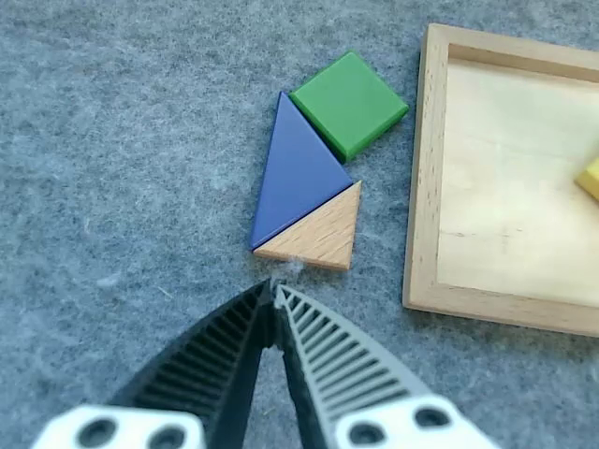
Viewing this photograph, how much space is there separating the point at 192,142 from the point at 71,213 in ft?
0.156

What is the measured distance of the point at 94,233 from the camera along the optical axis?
143 mm

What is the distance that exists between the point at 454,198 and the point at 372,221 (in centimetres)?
3.4

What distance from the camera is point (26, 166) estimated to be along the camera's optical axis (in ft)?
0.485

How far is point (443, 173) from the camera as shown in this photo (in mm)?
164

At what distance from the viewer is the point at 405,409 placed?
0.247ft

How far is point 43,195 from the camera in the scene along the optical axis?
0.477ft

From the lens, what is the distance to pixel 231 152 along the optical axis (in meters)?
0.157

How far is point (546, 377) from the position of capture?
149 millimetres

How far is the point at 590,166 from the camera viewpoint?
0.166 m

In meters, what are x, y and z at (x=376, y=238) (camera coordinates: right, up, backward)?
(0.031, -0.007, -0.152)

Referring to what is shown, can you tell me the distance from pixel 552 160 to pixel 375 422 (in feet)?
0.475

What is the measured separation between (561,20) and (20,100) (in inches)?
8.94

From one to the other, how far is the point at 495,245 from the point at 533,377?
47mm

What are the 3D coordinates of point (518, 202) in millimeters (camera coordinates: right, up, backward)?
(88, 6, -164)

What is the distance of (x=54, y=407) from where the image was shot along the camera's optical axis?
129mm

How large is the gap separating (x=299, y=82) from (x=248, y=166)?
4.2cm

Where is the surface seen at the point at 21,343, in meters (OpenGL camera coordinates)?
(-0.083, -0.039, -0.132)
